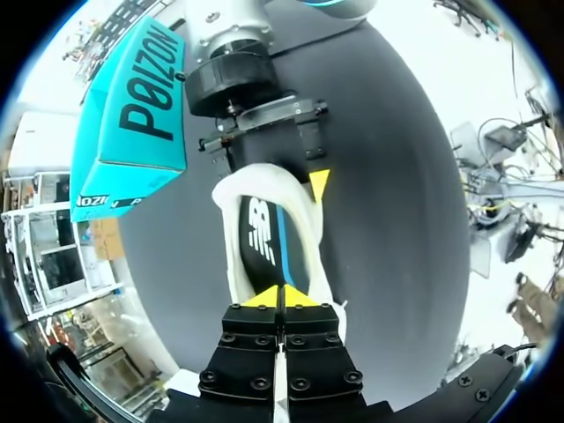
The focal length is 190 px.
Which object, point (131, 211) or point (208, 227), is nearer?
point (208, 227)

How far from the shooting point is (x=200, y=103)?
4.11 inches

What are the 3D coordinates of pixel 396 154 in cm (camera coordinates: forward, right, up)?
(18.8, 13.8, 7.5)

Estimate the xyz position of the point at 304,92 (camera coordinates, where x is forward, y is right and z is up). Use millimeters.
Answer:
(210, 29, 168)

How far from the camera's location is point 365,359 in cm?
21.3

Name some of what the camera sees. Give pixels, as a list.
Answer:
- dark insole (260, 239)

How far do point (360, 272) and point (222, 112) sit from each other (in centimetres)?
23.1

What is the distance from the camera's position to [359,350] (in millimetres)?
215

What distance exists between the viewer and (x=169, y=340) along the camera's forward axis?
34.0cm

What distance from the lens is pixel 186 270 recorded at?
0.28 meters

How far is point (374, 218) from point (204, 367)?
489mm

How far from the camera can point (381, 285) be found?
0.667 ft

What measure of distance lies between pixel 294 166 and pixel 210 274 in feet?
0.68

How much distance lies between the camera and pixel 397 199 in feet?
0.63

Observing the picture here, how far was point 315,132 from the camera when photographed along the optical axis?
0.539 feet

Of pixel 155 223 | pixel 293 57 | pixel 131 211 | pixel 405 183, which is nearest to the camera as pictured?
pixel 405 183

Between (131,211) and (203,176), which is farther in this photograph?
(131,211)

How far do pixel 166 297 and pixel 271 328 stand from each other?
0.36 m
